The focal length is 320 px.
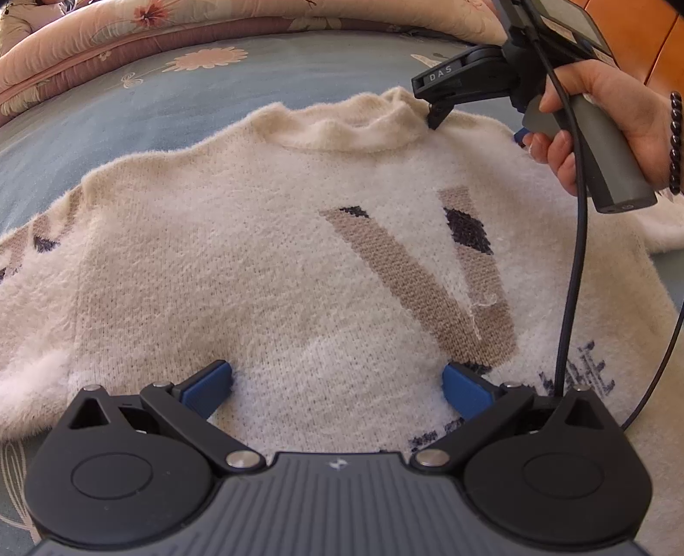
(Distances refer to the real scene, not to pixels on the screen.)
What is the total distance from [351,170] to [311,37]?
19.78 inches

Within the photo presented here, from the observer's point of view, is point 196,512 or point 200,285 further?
point 200,285

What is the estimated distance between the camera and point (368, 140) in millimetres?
240

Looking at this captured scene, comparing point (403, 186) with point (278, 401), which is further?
point (403, 186)

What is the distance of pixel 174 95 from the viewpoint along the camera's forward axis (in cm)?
31.5

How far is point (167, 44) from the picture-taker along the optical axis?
0.47m

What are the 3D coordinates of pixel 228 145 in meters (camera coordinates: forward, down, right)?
(0.225, -0.104, -0.088)

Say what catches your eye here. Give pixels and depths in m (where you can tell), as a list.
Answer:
- cable [579,256]
- fluffy cream sweater [264,256]: 0.170 m

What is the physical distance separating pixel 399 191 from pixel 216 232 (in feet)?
0.40

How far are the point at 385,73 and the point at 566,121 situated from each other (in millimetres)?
302

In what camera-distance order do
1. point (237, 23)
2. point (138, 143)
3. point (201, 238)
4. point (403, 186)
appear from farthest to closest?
point (237, 23) → point (138, 143) → point (403, 186) → point (201, 238)

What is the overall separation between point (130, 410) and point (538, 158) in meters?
0.26

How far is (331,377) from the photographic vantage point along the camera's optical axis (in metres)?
0.13

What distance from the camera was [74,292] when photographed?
0.14 meters

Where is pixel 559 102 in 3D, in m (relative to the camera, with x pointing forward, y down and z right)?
(0.142, -0.109, 0.133)

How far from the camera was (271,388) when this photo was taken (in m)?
0.13

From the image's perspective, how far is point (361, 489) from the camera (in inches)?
1.91

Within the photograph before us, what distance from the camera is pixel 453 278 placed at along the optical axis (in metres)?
0.17
